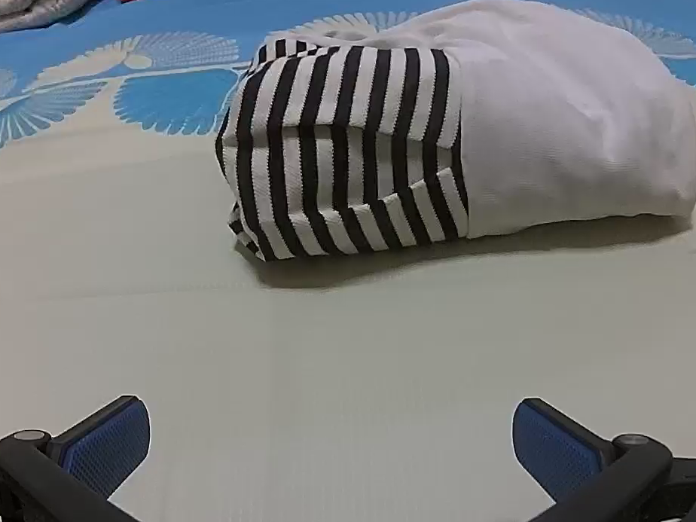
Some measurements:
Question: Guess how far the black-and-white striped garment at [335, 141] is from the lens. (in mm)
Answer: 303 millimetres

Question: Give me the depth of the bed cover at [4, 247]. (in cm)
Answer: 37.4 centimetres

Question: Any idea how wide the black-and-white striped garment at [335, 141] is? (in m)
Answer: 0.138 metres

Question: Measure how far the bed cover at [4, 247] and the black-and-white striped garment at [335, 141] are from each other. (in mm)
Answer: 265 millimetres

